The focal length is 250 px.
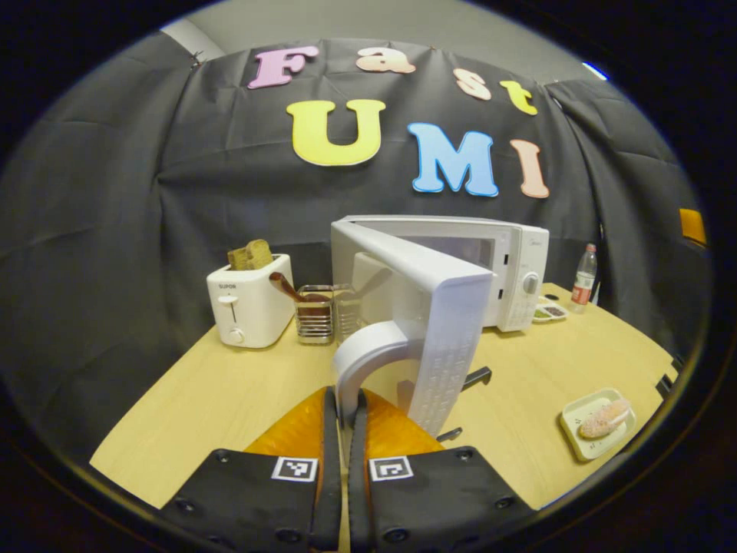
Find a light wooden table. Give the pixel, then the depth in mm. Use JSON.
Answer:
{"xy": [213, 400], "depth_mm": 275}

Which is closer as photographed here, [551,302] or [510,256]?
[510,256]

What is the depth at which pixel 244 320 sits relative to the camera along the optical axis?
418 millimetres

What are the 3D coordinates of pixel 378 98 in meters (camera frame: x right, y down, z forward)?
(0.062, -0.743, 0.679)

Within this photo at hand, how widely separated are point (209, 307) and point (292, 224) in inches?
18.33

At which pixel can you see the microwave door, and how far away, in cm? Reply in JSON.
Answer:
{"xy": [443, 322], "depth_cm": 9.7}

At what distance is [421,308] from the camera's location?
0.101m

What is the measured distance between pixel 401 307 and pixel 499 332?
0.499m

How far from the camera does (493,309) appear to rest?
491 mm

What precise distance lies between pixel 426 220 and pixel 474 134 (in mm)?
717

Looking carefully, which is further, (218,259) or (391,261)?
(218,259)

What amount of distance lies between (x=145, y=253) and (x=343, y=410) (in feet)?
2.765

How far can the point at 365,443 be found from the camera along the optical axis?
0.080 meters

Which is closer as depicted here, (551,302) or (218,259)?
(551,302)

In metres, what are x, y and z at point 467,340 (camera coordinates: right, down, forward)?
(0.047, 0.033, 0.104)

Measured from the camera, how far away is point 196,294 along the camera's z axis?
738 millimetres

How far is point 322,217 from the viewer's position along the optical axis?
0.763 m

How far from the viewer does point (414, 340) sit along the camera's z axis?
0.357ft

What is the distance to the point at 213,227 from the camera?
69.1cm

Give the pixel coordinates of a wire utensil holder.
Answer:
(315,311)
